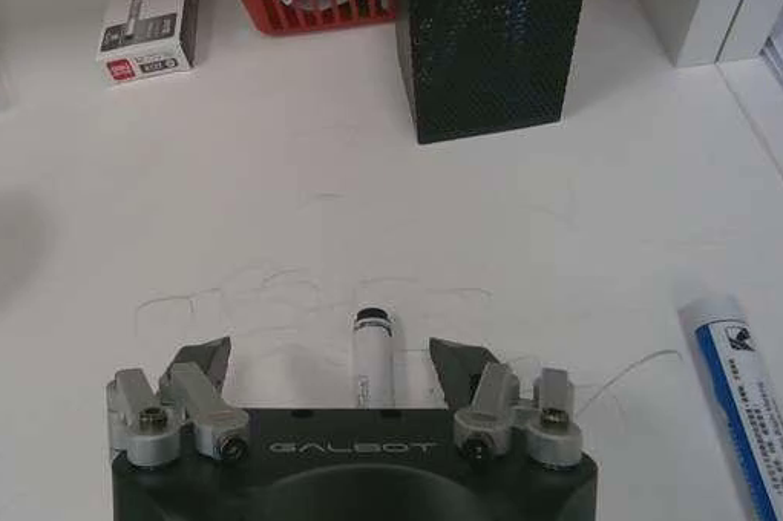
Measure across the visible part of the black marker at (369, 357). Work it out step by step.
Physical size ≈ 1.6 cm
Edges: (353, 358), (394, 357)
Size in the image = √((394 - 353)² + (358 - 357)²) = 41 px
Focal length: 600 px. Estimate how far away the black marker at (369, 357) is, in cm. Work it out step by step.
Depth = focal length · physical size / size in the image = 600 · 1.6 / 41 = 23.4 cm
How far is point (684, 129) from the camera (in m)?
0.28
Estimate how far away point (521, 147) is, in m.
0.29
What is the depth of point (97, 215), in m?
0.33
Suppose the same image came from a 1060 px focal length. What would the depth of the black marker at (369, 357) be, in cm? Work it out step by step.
Depth = focal length · physical size / size in the image = 1060 · 1.6 / 41 = 41.4 cm
